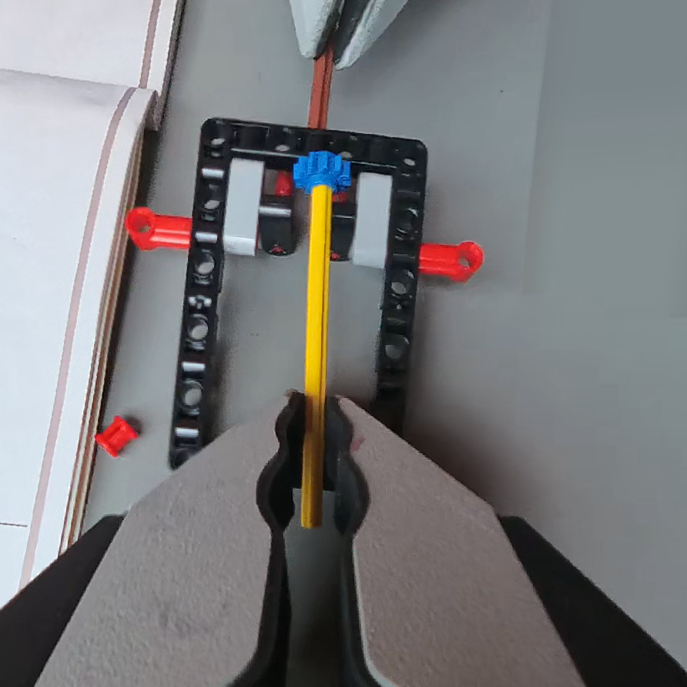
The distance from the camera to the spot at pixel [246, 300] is 17.4 cm.
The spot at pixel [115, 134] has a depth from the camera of 17.6 cm.
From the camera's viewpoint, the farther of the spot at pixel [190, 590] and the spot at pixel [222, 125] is the spot at pixel [222, 125].
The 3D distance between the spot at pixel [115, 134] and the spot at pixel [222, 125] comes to 3.3 cm.
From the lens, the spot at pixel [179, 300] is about 17.3 cm away.
